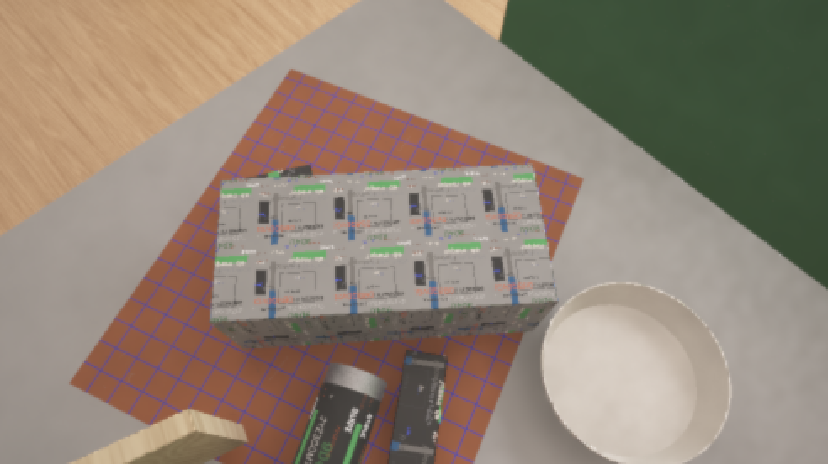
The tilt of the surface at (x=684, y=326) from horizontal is 74°.
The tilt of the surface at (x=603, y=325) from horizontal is 0°.
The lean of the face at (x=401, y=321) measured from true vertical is 0°.
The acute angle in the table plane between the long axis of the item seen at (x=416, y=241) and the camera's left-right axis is 4°.
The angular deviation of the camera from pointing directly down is 27°.
